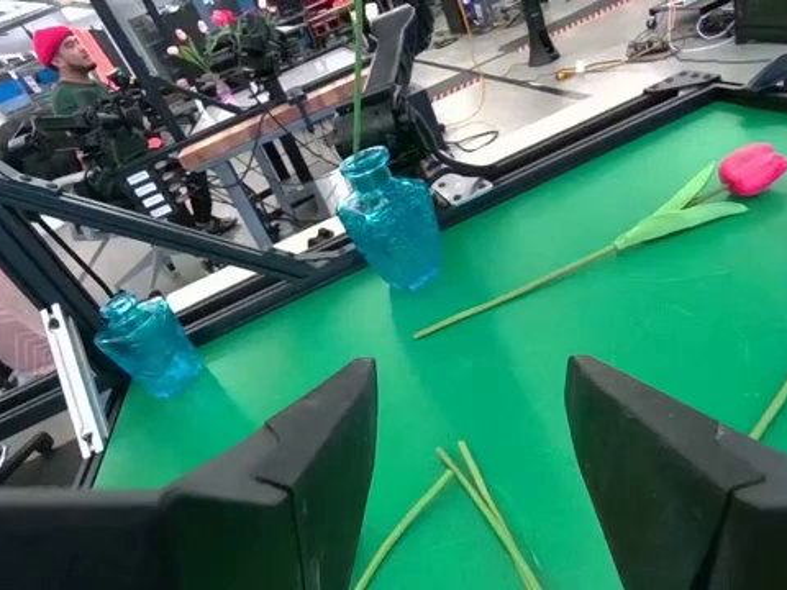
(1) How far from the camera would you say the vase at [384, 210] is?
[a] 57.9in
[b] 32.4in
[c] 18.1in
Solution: [c] 18.1in
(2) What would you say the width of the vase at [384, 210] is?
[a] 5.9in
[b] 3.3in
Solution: [b] 3.3in
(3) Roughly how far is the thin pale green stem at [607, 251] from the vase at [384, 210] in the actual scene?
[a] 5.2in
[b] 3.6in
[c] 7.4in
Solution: [c] 7.4in
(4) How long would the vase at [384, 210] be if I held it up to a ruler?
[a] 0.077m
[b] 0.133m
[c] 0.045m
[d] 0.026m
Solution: [b] 0.133m
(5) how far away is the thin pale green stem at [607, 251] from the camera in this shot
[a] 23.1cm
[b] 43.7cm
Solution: [b] 43.7cm
